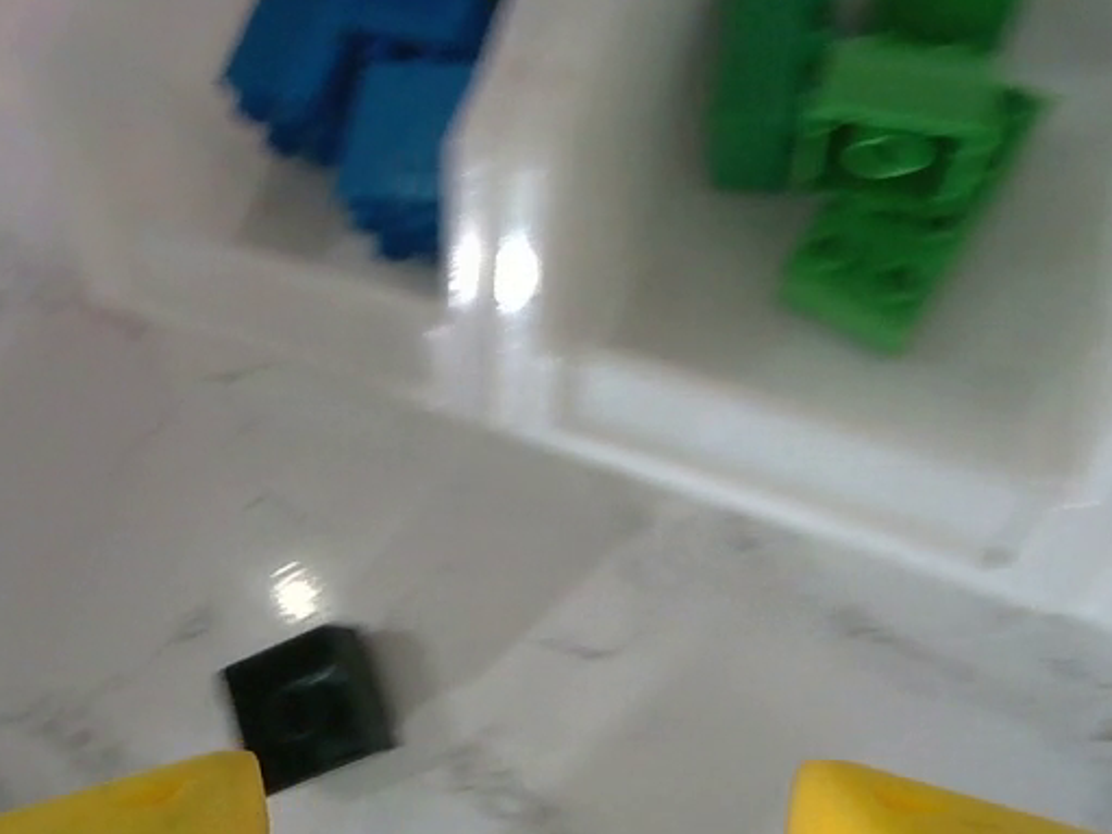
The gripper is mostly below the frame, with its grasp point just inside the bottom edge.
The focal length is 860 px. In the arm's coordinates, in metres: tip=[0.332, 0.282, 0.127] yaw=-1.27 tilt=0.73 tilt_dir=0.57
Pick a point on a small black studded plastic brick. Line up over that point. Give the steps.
Small black studded plastic brick: pixel (307, 697)
Where the gripper would land: (643, 753)
Offset right in the picture ≈ -0.074 m
Offset up in the picture ≈ 0.012 m
Picture right, in the arm's axes = (cos(yaw), sin(yaw)) = (cos(-1.27), sin(-1.27)) = (0.296, -0.955)
Picture up, in the arm's axes = (-sin(yaw), cos(yaw)) = (0.955, 0.296)
Move = offset right × picture right + offset up × picture up = -0.074 × (0.296, -0.955) + 0.012 × (0.955, 0.296) = (-0.010, 0.074) m
Target = tip + move = (0.332, 0.282) + (-0.010, 0.074) = (0.322, 0.356) m
Length of the move = √((-0.010)² + 0.074²) = 0.075 m
Lined up to begin with (within 0.02 m)? 0.075 ≥ 0.02, so no
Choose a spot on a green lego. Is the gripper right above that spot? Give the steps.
Green lego: pixel (867, 266)
Where the gripper would land: (643, 753)
Offset right in the picture ≈ 0.056 m
Offset up in the picture ≈ 0.104 m
Picture right, in the arm's axes = (cos(yaw), sin(yaw)) = (cos(-1.27), sin(-1.27)) = (0.296, -0.955)
Picture up, in the arm's axes = (-sin(yaw), cos(yaw)) = (0.955, 0.296)
Move = offset right × picture right + offset up × picture up = 0.056 × (0.296, -0.955) + 0.104 × (0.955, 0.296) = (0.116, -0.023) m
Target = tip + move = (0.332, 0.282) + (0.116, -0.023) = (0.448, 0.259) m
Length of the move = √(0.116² + (-0.023)²) = 0.118 m
Lined up (within 0.02 m)? 0.118 ≥ 0.02, so no
